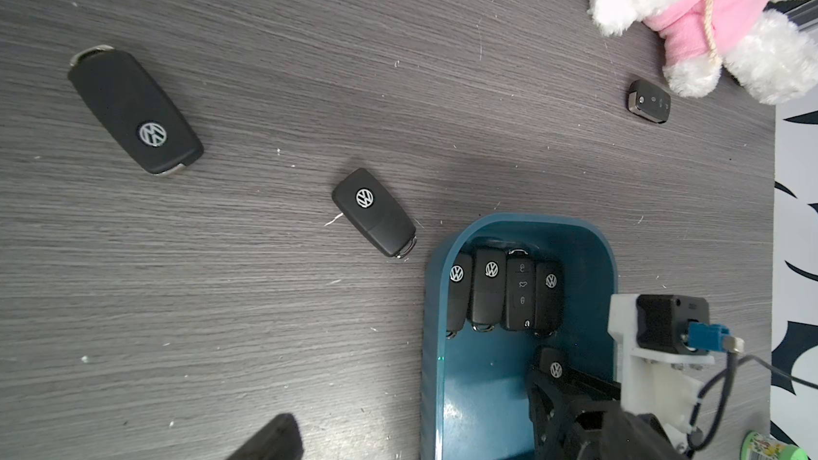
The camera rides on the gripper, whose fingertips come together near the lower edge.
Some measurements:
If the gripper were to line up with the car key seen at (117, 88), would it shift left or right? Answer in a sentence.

The answer is left.

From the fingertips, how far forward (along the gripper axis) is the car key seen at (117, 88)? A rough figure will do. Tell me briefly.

Estimated 14 cm.

